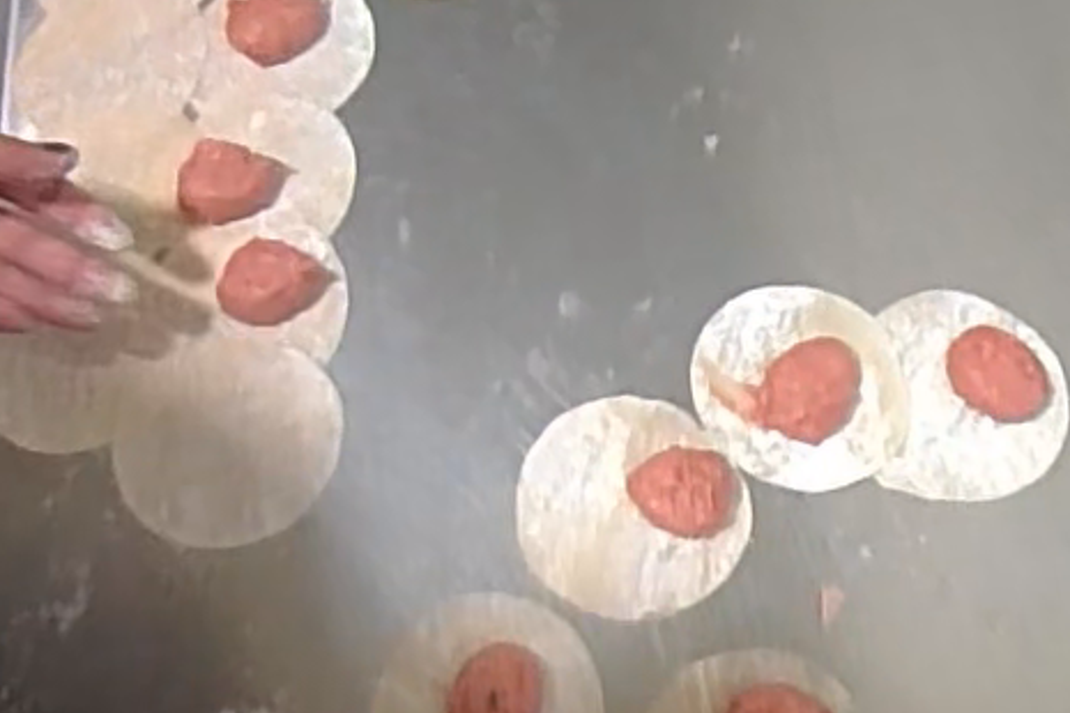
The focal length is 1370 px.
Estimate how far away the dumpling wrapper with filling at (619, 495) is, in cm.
51.3
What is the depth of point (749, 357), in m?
0.528
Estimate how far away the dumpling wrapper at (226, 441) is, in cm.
54.1
